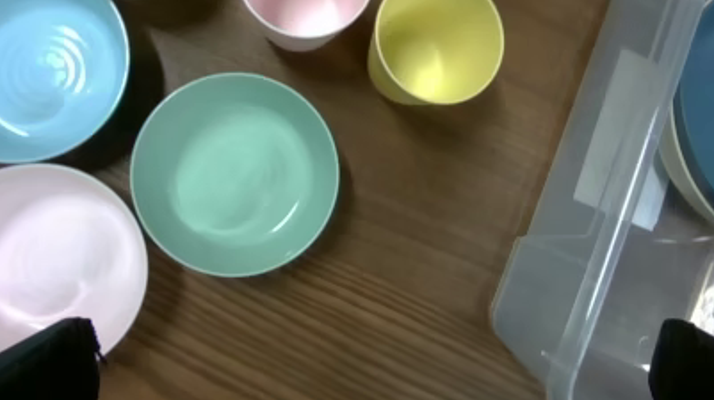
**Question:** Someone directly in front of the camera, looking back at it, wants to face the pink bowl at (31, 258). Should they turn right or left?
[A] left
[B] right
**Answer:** B

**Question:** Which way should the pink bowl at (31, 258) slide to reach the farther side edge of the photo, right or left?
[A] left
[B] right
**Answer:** B

